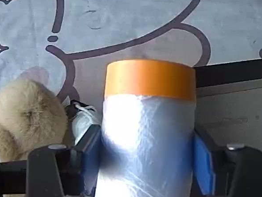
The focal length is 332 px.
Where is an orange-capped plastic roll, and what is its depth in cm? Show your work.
Position in the image: (147, 131)
Opposite edges: (103, 140), (191, 144)
Span in pixels = sqrt((191 - 103)**2 + (144 - 140)**2) = 88 px
Physical span ~ 3.7 cm
Depth = focal length * physical span / span in pixels = 332 * 3.7 / 88 = 14.0 cm
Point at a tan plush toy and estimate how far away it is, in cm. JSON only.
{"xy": [14, 122], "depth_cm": 29.6}
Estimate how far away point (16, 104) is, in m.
0.304
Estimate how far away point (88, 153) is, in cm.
11.6
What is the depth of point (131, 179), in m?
0.123
